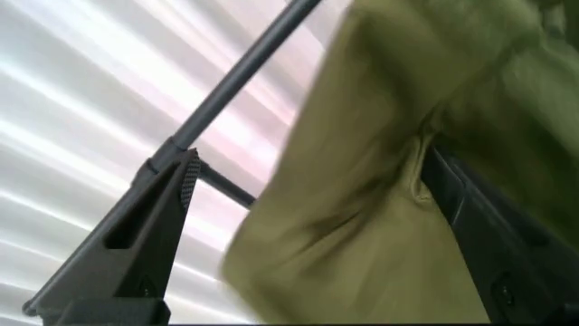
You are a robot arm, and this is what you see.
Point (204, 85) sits 983 mm from the camera.
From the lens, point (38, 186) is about 990 mm away.
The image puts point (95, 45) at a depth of 855 mm.
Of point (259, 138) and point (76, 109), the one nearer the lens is point (76, 109).
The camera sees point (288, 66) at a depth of 1032 mm.
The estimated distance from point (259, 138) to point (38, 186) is 769 mm.
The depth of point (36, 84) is 857 mm.
